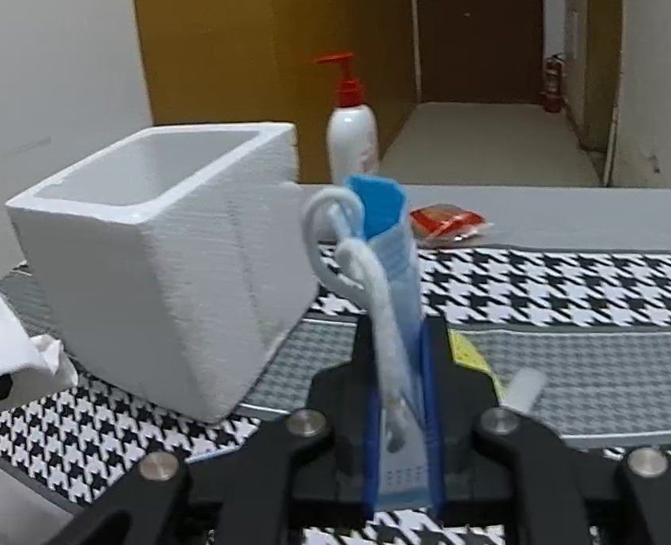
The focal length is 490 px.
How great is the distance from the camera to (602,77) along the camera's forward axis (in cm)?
229.1

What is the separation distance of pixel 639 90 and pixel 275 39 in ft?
4.43

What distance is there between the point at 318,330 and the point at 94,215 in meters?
0.21

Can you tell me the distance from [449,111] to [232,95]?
7.924 feet

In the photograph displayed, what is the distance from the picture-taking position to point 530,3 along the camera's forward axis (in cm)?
307.2

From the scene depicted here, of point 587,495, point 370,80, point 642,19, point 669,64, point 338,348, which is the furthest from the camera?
point 370,80

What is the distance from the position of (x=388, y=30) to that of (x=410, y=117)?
33.89 inches

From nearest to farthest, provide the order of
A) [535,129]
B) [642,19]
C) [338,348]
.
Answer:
[338,348] < [642,19] < [535,129]

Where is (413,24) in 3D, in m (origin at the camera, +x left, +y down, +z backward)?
(-0.590, -1.967, -3.449)

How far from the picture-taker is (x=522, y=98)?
352.4 cm

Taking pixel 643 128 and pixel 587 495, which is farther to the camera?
pixel 643 128

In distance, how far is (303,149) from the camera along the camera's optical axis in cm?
172.7

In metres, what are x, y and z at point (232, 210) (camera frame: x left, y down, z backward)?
(0.067, -0.039, -0.308)

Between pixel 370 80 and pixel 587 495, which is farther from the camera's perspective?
pixel 370 80

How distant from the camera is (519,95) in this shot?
3513 millimetres

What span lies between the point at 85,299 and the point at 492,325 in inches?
12.22

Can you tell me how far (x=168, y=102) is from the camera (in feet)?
5.47

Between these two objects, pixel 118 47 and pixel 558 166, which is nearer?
pixel 118 47

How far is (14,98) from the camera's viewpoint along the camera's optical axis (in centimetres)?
110.7

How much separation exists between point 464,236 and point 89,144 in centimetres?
140.7

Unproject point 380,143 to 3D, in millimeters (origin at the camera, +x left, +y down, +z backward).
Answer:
(-257, -753, -2746)

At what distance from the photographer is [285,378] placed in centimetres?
36.4

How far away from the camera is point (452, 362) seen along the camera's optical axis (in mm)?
98
